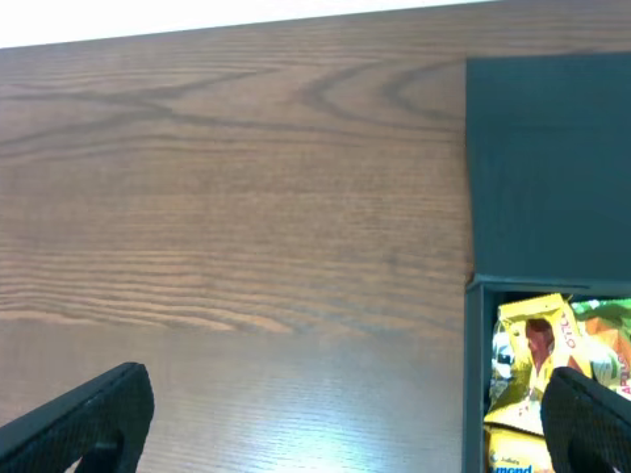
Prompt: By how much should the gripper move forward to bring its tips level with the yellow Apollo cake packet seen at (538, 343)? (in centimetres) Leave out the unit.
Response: 19.0

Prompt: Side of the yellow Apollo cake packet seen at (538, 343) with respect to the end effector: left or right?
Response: right

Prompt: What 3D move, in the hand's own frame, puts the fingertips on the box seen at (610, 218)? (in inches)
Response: right: 8.2; down: 2.4; forward: 9.2

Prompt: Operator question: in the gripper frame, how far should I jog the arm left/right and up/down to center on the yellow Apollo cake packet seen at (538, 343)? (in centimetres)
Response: right: 15.2; down: 14.8

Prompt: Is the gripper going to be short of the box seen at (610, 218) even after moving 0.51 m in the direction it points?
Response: no

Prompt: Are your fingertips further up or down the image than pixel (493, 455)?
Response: up

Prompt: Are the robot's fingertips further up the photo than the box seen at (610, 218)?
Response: no

